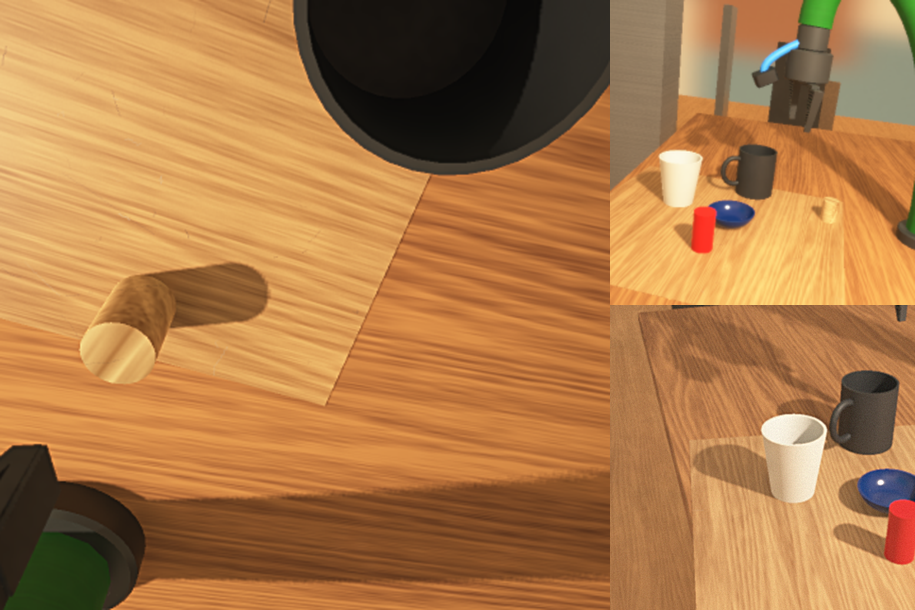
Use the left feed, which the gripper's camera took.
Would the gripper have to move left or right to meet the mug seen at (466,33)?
Looks like right.
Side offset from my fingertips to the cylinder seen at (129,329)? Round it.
It's 8cm left.
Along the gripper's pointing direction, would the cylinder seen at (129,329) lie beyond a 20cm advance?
No
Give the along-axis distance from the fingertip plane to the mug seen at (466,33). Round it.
15cm more.
